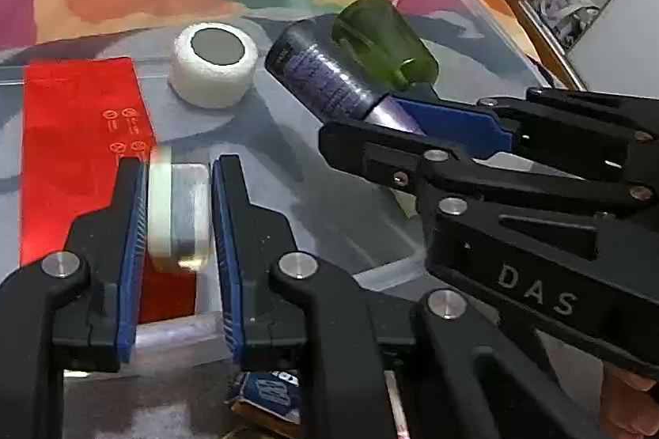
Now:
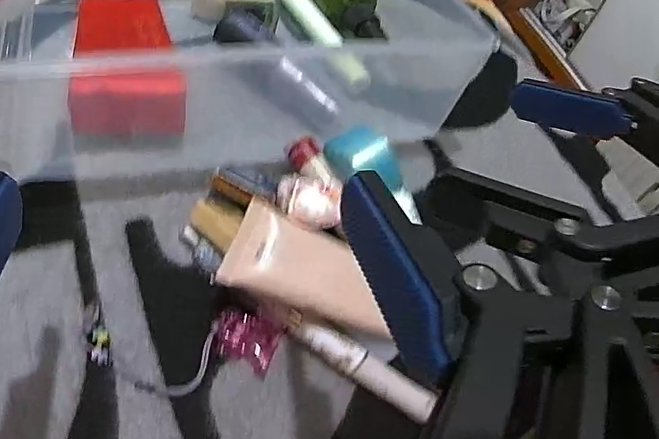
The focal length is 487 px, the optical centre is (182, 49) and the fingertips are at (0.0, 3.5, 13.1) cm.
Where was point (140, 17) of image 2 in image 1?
[111, 96]
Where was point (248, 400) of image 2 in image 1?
out of view
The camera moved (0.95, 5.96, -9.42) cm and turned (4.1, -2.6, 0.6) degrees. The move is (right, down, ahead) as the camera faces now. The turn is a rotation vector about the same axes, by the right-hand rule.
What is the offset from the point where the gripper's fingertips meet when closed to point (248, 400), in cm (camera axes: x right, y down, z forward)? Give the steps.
In image 1: out of view, so can't triangulate
Depth by eye ≈ 14.1 cm
Right of the camera ≈ 2.4 cm
Down from the camera ≈ 12.7 cm
Offset = (right, down, depth) - fingertips = (2.4, 12.7, 14.1) - (0.0, 3.5, 13.1) = (2.4, 9.2, 1.0) cm
Between the fingers? no
